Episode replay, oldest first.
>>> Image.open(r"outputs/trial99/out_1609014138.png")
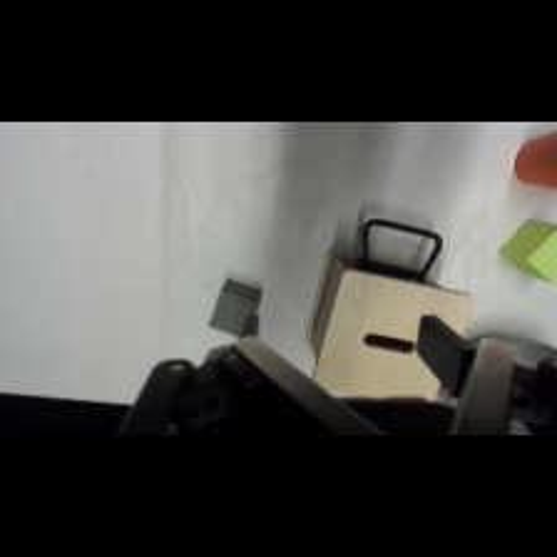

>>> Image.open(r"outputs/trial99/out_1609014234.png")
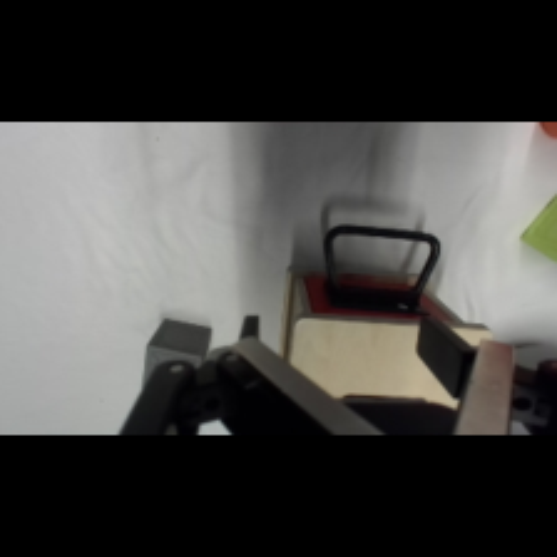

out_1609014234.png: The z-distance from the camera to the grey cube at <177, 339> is 32 cm.
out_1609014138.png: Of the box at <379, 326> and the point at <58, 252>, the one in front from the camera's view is the box at <379, 326>.
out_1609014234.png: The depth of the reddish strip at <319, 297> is 27 cm.
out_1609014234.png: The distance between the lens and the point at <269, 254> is 32 cm.
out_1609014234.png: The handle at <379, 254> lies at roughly 32 cm from the camera.
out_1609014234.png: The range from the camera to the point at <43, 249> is 31 cm.
